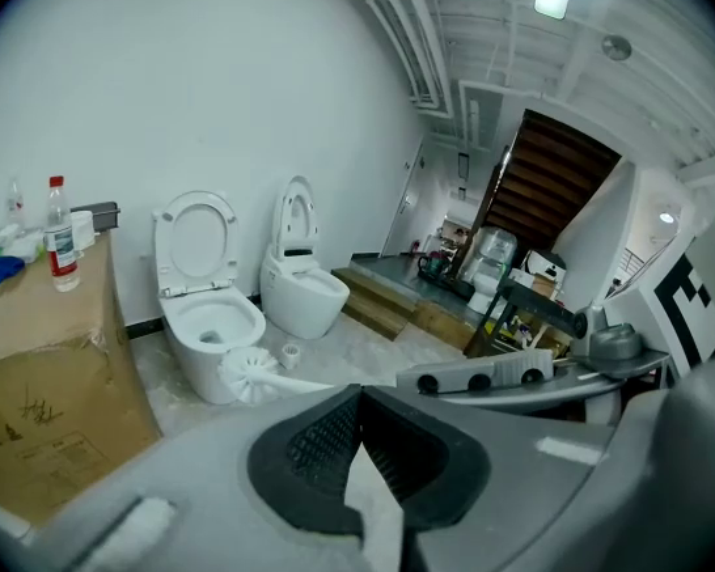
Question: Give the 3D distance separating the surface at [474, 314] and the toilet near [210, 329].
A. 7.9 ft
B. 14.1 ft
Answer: A. 7.9 ft

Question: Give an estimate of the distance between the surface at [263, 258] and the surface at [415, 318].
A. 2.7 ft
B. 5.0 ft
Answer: B. 5.0 ft

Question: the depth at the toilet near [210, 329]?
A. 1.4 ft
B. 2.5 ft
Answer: B. 2.5 ft

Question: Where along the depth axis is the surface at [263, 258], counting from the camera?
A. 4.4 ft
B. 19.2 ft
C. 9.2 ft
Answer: A. 4.4 ft

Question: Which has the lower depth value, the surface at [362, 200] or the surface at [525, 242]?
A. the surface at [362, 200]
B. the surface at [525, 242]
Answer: A. the surface at [362, 200]

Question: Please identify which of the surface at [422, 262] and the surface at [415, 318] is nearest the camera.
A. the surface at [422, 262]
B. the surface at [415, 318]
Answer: B. the surface at [415, 318]

